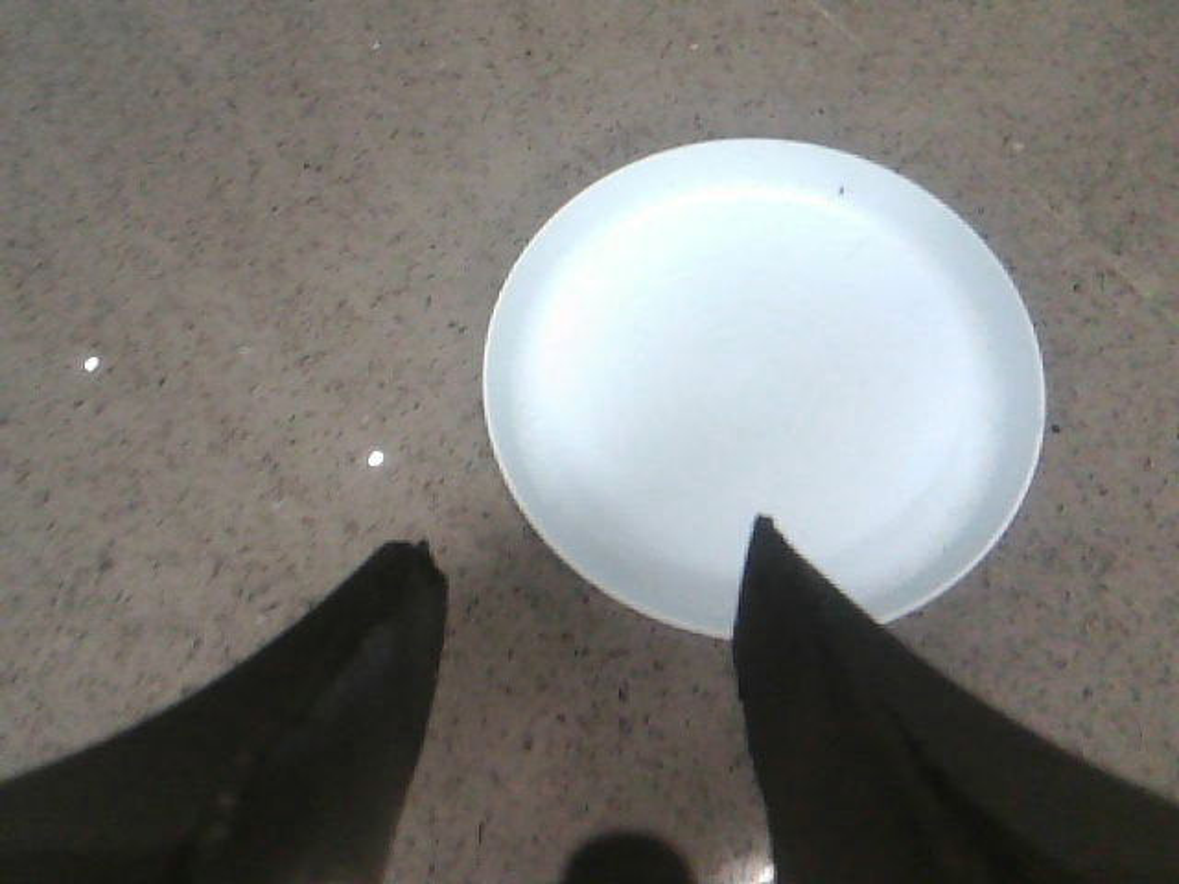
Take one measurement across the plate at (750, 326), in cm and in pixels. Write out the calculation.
True span ≈ 18.4 cm
Opposite edges: (485, 411), (1039, 358)
Apparent span = sqrt((1039 - 485)^2 + (411 - 358)^2) = 557 px
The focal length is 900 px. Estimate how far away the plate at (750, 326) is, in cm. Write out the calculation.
Distance = focal length * true span / apparent span = 900 * 18.4 / 557 = 29.7 cm
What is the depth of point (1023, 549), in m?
0.295
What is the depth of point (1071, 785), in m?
0.069
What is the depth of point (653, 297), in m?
0.333
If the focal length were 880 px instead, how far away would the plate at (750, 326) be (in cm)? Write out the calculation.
Distance = focal length * true span / apparent span = 880 * 18.4 / 557 = 29.1 cm
